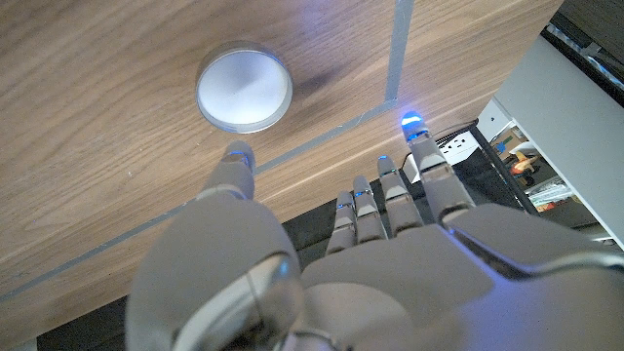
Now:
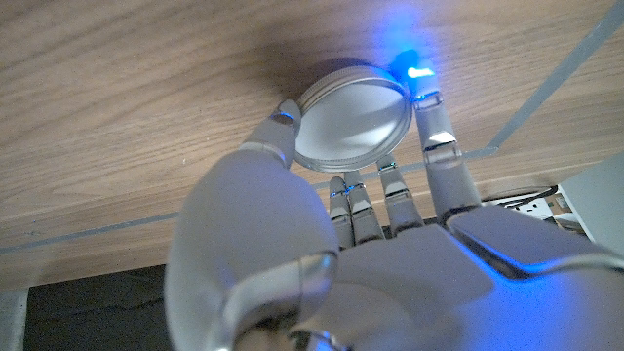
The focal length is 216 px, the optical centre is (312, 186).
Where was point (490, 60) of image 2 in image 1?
[335, 35]
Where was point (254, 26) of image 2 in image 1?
[134, 56]
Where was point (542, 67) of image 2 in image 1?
[381, 30]
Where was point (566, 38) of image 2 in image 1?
[382, 7]
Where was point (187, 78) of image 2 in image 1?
[101, 105]
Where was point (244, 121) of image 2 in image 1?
[164, 127]
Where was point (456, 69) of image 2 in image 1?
[312, 48]
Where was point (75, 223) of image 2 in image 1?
[57, 256]
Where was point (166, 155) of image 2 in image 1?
[112, 172]
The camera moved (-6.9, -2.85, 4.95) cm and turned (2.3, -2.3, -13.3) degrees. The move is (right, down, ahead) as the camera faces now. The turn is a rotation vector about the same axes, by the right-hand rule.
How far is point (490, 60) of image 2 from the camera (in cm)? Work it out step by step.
In image 1: (335, 35)
Lens distortion: small, but non-square pixels can throw off triangulation
Estimated depth: about 15.3 cm
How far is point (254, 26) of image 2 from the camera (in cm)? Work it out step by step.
In image 1: (134, 56)
Lens distortion: small, but non-square pixels can throw off triangulation
Estimated depth: about 11.6 cm
